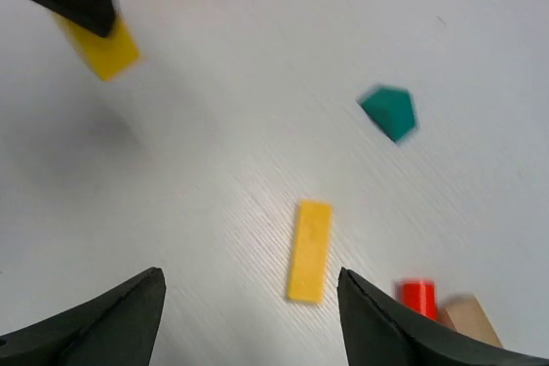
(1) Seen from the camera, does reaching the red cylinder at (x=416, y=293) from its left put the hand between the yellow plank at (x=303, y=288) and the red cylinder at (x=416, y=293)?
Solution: yes
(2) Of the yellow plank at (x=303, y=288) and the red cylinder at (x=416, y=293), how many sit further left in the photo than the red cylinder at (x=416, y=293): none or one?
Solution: one
